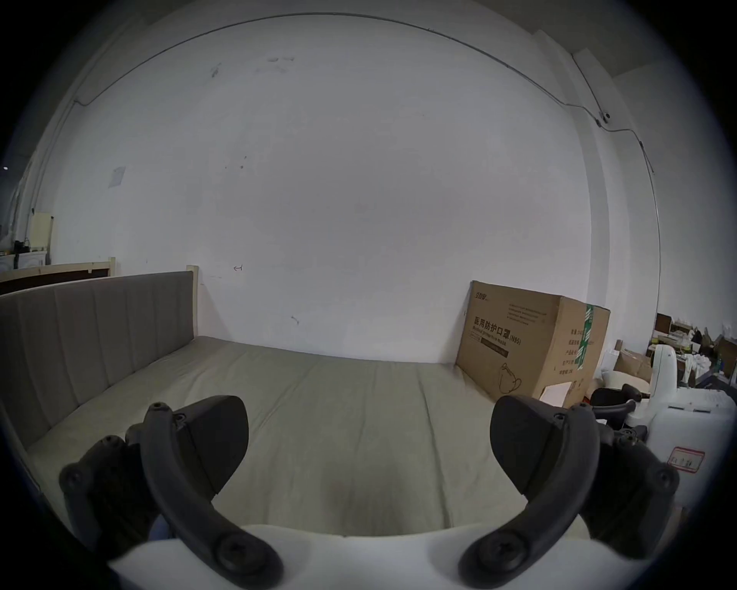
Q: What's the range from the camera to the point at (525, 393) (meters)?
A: The depth is 0.635 meters.
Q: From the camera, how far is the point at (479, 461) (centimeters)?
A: That's 43.8 centimeters.
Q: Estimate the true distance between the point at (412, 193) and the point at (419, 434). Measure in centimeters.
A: Just about 106.6 centimeters.
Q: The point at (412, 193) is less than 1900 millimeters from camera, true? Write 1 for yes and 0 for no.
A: 1
